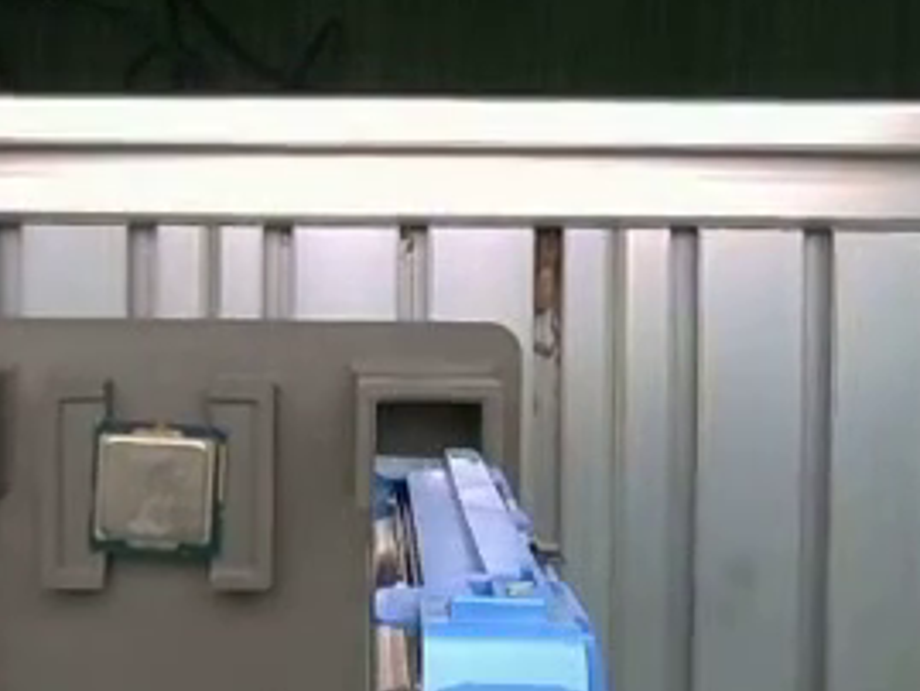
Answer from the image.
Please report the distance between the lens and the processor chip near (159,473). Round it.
Around 38 cm.
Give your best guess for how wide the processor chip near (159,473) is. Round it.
I'd estimate 4 cm.
